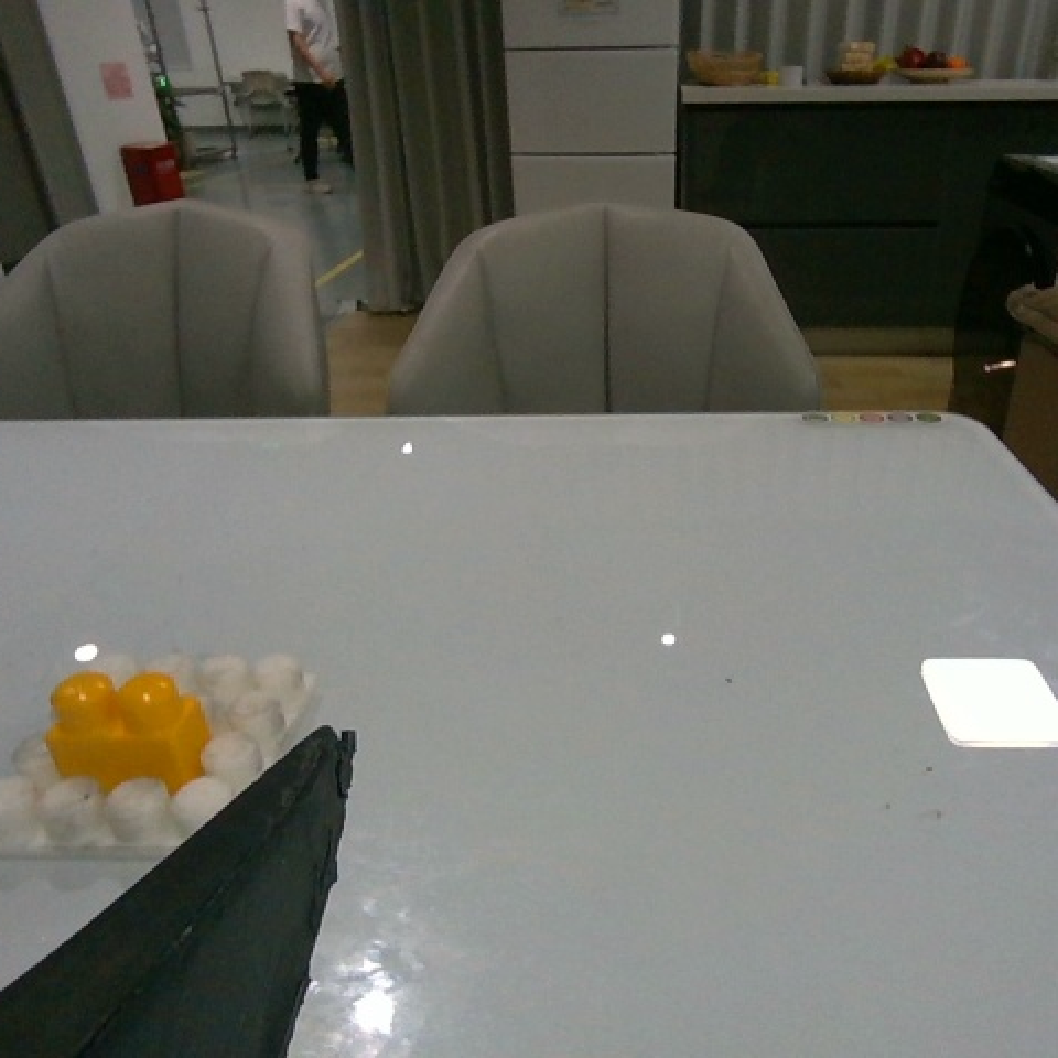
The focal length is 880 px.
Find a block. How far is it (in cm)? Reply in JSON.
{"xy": [128, 735], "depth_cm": 41.4}
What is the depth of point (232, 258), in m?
1.051
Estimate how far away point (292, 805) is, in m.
0.085
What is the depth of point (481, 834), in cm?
42.3
